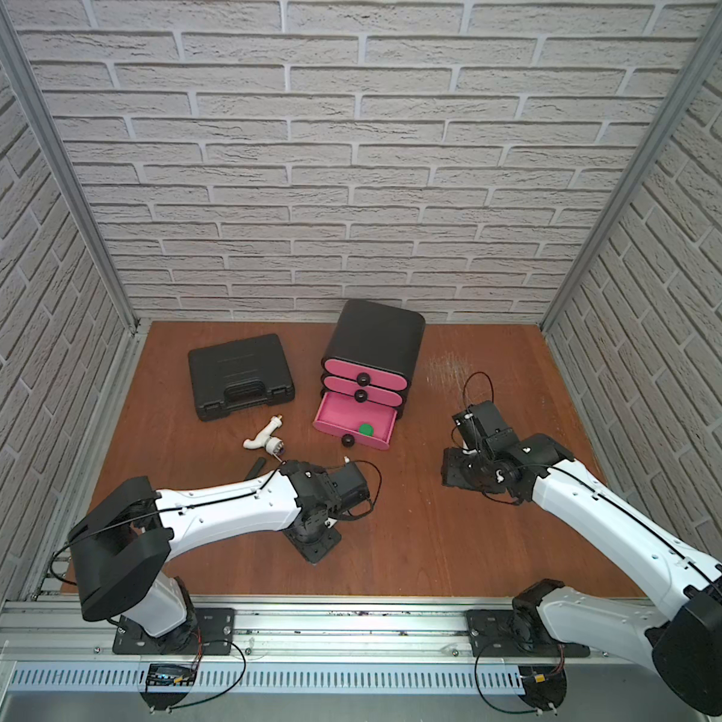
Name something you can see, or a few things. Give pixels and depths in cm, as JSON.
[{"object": "black drawer cabinet", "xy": [385, 337], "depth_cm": 99.3}, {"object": "black plastic tool case", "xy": [246, 373], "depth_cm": 104.9}]
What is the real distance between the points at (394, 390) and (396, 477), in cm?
18.9
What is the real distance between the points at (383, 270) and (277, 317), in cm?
33.5
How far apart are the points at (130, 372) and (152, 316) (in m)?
0.201
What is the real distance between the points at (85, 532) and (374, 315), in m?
0.731
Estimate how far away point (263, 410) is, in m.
1.046
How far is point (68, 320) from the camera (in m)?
0.960
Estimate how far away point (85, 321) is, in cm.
102.9
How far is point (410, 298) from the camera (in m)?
1.208
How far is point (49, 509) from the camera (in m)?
0.912
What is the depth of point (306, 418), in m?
1.033
